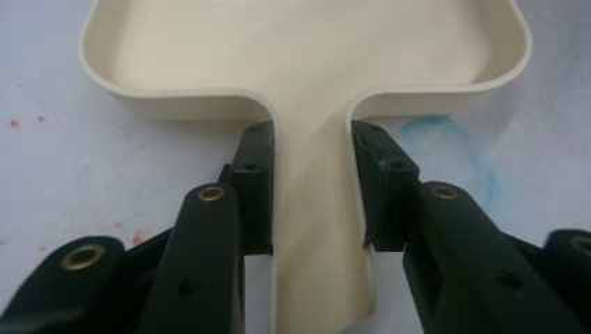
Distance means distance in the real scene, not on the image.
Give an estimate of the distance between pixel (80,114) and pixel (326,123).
approx. 4.5 inches
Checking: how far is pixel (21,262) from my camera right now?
approx. 4.8 inches
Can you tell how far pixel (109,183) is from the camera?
approx. 5.1 inches
